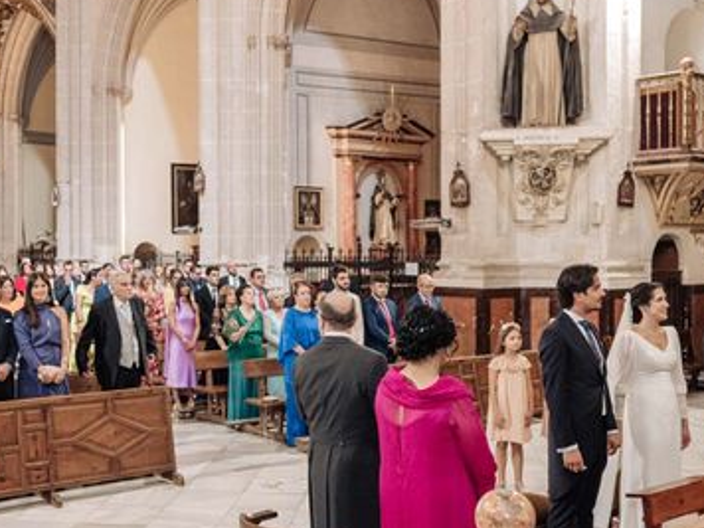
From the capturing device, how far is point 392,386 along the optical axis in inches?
130

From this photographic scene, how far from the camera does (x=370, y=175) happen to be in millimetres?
18327

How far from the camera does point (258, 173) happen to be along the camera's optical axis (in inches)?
600

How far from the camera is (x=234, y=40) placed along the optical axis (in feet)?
49.8

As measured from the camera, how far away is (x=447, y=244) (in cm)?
1174

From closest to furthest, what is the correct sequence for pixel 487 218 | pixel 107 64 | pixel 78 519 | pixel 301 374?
1. pixel 301 374
2. pixel 78 519
3. pixel 487 218
4. pixel 107 64

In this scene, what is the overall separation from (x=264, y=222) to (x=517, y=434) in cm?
906

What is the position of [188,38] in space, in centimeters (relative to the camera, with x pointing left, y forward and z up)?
(344, 1976, 475)

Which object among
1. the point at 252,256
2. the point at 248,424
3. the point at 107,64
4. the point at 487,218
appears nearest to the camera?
the point at 248,424

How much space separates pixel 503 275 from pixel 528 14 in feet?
9.95

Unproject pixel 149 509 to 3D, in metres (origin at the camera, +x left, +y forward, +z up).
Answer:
(1.39, 6.45, -1.68)

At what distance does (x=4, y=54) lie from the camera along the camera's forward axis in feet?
70.0

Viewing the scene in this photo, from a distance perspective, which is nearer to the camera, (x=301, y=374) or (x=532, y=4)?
(x=301, y=374)

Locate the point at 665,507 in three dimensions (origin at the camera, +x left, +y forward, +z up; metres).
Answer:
(-1.29, 4.04, -1.01)

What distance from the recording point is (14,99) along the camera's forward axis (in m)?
21.5

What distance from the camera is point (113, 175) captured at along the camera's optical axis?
18.8m

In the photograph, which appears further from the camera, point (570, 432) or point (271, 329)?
point (271, 329)

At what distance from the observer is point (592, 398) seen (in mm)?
4610

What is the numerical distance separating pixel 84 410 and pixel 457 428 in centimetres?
428

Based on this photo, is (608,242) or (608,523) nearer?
(608,523)

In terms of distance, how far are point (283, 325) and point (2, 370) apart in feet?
8.25

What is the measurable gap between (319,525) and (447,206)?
8.14m

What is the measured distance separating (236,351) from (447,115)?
4.22 meters
